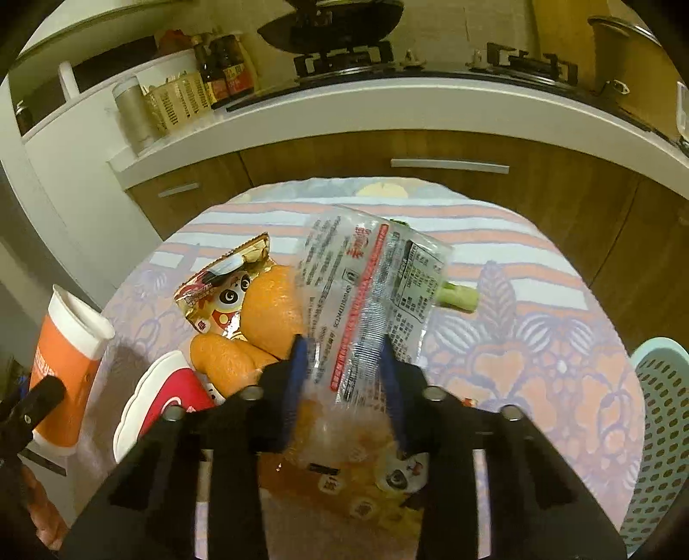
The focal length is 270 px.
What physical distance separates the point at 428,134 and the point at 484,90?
3.43 inches

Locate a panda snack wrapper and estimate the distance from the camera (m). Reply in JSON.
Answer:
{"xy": [224, 293], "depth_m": 0.182}

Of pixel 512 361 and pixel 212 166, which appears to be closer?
pixel 512 361

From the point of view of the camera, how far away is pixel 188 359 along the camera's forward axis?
0.185 meters

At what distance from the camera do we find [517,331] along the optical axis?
0.464 ft

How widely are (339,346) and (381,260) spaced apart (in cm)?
5.3

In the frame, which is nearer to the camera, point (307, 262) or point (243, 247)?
point (307, 262)

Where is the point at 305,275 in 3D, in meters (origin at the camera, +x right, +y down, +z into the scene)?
(-0.021, -0.003, 0.142)

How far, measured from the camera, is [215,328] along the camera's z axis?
0.582 feet

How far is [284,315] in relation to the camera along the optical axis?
147 mm

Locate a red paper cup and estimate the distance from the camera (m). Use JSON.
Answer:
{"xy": [172, 392], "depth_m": 0.115}

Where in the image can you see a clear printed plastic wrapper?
(370, 284)

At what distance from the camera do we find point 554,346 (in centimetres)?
12.8

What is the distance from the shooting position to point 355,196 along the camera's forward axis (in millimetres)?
267

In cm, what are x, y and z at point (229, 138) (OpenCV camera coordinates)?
(-16.3, -20.3, 31.5)

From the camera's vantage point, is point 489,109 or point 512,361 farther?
point 489,109

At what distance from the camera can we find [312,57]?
441mm

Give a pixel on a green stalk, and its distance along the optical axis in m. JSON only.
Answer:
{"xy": [459, 297], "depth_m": 0.160}

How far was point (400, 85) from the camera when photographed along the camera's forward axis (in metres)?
0.221

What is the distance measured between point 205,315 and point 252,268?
5.1 cm

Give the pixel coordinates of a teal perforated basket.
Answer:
[663,431]

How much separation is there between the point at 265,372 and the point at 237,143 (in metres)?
0.346
